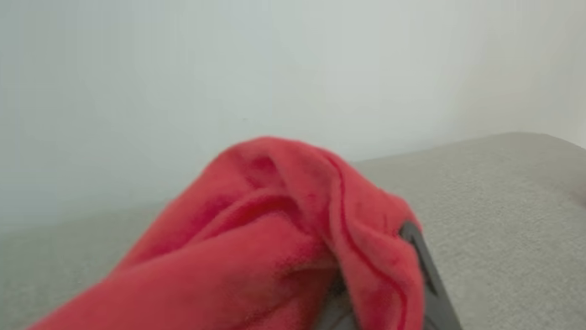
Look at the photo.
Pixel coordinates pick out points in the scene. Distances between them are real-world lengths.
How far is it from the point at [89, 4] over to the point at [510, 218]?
About 39.7cm.
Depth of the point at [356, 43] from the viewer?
About 52.3cm.
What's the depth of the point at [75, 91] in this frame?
About 40.6cm.
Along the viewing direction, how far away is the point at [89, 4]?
About 38.4cm.
